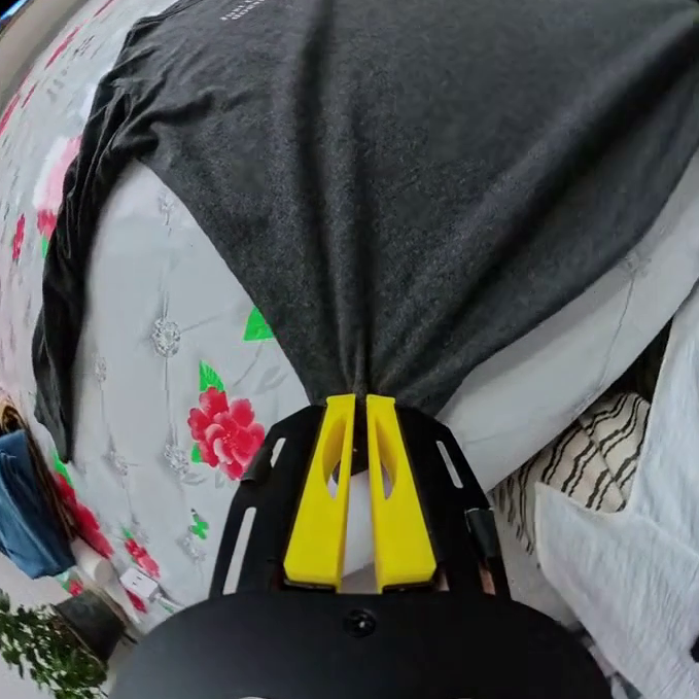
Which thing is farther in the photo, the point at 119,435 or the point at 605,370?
the point at 119,435

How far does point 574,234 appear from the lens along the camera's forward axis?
6.13 inches

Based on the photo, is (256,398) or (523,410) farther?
(256,398)

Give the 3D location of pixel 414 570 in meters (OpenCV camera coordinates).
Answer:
(0.015, 0.051, 0.053)

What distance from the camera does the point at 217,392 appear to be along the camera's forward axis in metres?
0.242

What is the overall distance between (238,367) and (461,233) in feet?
0.643

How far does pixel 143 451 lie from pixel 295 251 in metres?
0.290

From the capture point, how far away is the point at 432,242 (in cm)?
17.9

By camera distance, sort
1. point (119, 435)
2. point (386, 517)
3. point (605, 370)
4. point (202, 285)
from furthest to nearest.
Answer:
point (119, 435) > point (202, 285) > point (605, 370) > point (386, 517)

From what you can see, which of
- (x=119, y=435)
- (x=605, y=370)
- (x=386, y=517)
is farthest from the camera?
(x=119, y=435)

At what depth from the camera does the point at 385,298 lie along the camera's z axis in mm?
186

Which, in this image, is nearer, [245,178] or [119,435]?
[245,178]

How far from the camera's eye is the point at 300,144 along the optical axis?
18.5 cm

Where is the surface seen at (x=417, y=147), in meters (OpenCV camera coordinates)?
(0.043, -0.140, 0.172)

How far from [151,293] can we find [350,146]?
0.215m

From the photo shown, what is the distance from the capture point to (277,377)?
0.226 m

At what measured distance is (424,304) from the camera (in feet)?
0.572

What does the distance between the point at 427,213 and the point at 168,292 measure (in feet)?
0.743

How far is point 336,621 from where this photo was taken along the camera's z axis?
38mm

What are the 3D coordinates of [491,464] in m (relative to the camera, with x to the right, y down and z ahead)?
(0.112, 0.088, 0.197)

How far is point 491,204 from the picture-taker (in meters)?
0.164
